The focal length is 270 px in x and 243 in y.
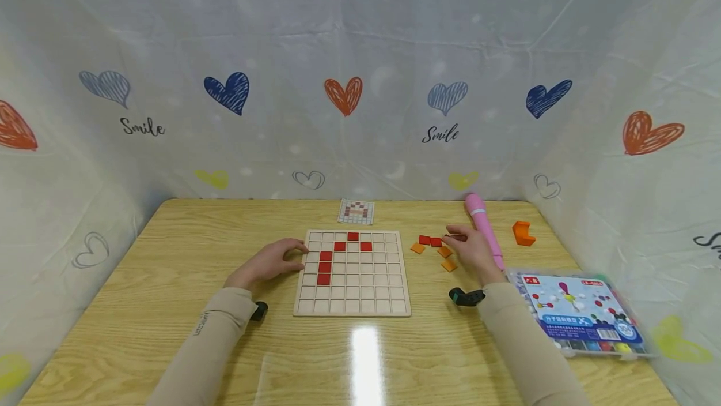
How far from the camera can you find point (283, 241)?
0.56 m

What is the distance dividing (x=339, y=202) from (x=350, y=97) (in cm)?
30.6

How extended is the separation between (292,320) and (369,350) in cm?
14.9

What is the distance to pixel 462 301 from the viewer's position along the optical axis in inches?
19.50

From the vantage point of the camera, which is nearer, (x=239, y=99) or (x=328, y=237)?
(x=239, y=99)

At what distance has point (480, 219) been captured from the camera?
25.97 inches

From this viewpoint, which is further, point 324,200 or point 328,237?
point 324,200

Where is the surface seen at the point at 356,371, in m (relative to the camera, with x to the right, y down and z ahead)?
(-0.006, 0.304, 0.444)

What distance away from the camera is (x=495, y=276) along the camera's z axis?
19.11 inches

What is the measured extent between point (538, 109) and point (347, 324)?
605 millimetres

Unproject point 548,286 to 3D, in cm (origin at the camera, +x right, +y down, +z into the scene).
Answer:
(36.3, 17.9, 52.6)

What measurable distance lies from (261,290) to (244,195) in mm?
292

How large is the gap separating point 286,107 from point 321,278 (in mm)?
382

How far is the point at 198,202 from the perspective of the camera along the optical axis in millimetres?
708

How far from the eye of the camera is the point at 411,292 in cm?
54.9

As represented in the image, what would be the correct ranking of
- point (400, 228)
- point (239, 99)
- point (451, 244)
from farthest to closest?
1. point (400, 228)
2. point (451, 244)
3. point (239, 99)

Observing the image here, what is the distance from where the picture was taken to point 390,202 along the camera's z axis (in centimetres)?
73.6

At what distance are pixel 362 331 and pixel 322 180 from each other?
383 mm

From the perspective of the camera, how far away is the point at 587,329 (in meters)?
0.47

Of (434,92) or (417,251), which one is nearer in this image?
(434,92)

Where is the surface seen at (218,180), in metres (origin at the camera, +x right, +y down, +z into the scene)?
(-0.348, -0.061, 0.669)

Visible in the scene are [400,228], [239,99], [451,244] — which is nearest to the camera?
[239,99]

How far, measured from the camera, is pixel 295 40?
439mm
